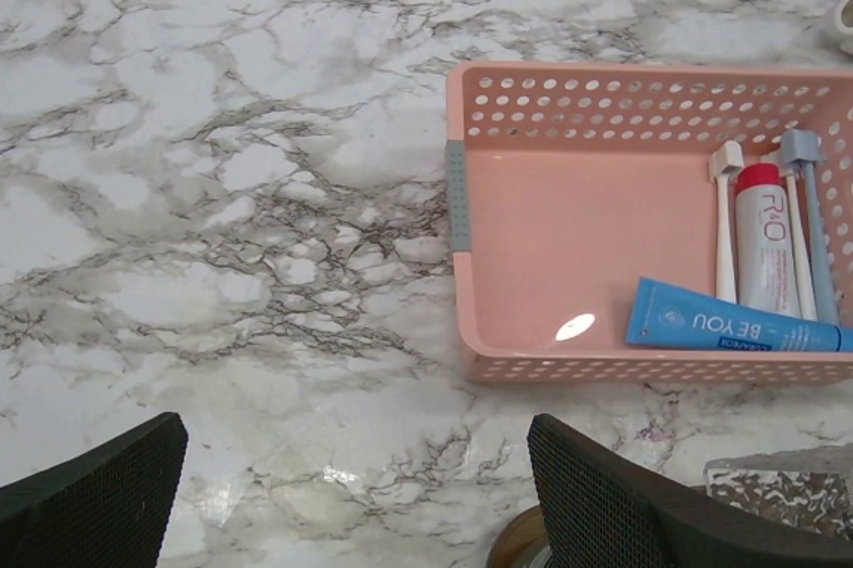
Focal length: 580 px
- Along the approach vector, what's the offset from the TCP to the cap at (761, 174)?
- Approx. 29.4 cm.
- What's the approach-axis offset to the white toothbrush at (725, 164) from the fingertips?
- Approx. 30.9 cm.
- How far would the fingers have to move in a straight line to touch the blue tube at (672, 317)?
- Approx. 32.1 cm.
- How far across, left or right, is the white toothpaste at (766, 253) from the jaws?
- 28.1 cm right.
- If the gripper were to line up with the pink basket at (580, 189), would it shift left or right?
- Right.
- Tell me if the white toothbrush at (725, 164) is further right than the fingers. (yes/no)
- Yes.
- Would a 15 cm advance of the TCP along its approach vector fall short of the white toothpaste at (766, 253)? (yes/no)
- Yes.
